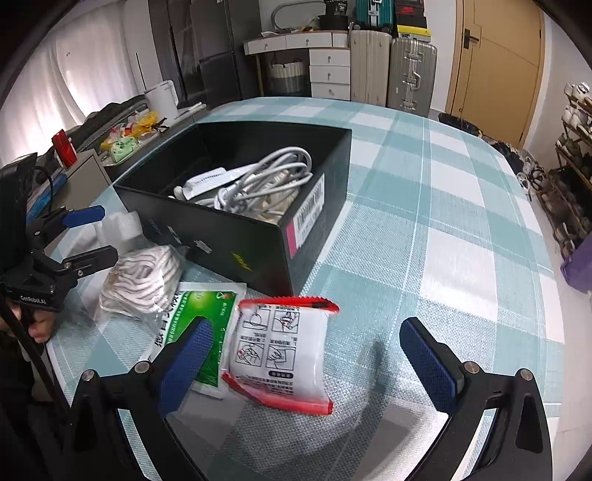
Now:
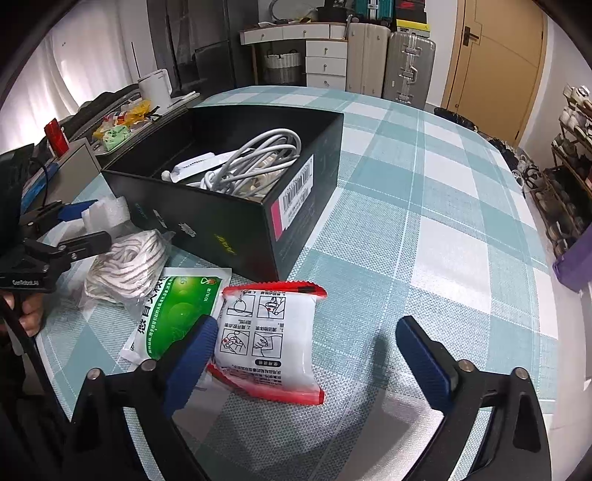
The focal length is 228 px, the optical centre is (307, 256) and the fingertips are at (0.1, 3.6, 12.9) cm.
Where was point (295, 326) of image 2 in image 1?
[308, 340]
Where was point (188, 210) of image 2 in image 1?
[204, 228]
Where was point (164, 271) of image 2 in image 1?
[179, 286]
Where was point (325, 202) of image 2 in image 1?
[335, 216]
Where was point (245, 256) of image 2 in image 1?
[261, 272]
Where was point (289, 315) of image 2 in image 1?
[302, 329]
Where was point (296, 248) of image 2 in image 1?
[309, 263]
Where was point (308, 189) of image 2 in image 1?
[320, 207]
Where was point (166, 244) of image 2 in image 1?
[180, 259]
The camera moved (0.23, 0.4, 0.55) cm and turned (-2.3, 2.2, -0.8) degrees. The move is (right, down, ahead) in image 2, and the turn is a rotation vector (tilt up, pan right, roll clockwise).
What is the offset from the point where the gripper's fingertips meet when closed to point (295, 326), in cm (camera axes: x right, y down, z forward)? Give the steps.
In image 1: (308, 340)
Lens distortion: small
Corrected for the turn = (308, 340) rotated by (2.3, -2.2, 0.8) degrees = (298, 330)
Parallax in y = 330 − 326 = 4 px, too small to triangulate
Estimated depth ≈ 10.7 cm
Right of the camera = (x − centre x) × depth ÷ focal length = (295 − 307) × 10.7 ÷ 228 = -0.6 cm
Down from the camera = (y − centre y) × depth ÷ focal length = (326 − 256) × 10.7 ÷ 228 = 3.3 cm
Offset = (right, down, depth) − fingertips = (-0.6, 3.3, 10.7) − (0.1, 3.6, 12.9) = (-0.7, -0.3, -2.2) cm
Is that point where the fingertips would close? yes
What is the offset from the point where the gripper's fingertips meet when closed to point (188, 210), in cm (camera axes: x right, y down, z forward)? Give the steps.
In image 1: (204, 228)
Lens distortion: too large to triangulate
Estimated depth ≈ 11.0 cm
Right of the camera ≈ -6.5 cm
Down from the camera ≈ -2.5 cm
Offset = (right, down, depth) − fingertips = (-6.5, -2.5, 11.0) − (0.1, 3.6, 12.9) = (-6.6, -6.1, -1.9) cm
Is that point where the fingertips would close? no
